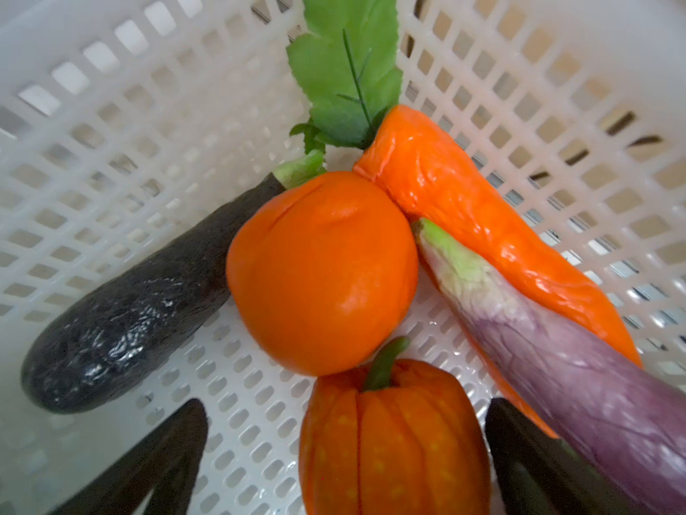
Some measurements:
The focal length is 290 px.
Seen from the wrist camera, if the arm fetches the purple eggplant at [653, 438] and brings it back to the gripper's starting point, is the trip out a move to the left?
no

If x-coordinates increased from the right edge toward the left edge, would the purple eggplant have a higher x-coordinate than the carrot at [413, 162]?
no

